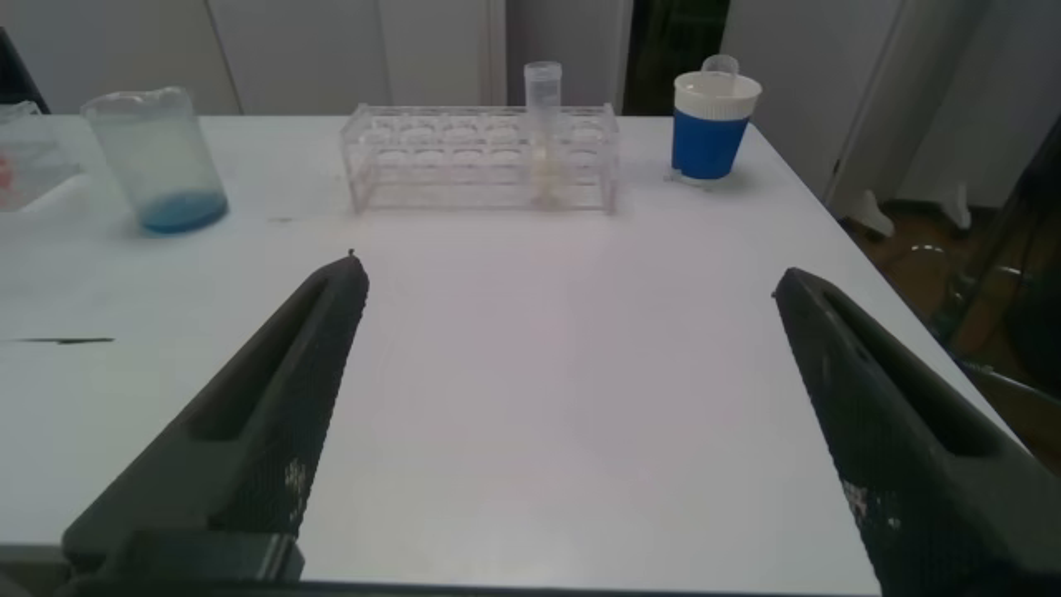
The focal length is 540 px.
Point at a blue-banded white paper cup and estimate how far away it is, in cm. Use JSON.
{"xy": [717, 93], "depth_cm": 48.4}
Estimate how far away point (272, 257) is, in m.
0.438
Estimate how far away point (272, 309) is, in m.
0.383
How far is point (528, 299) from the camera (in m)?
0.393
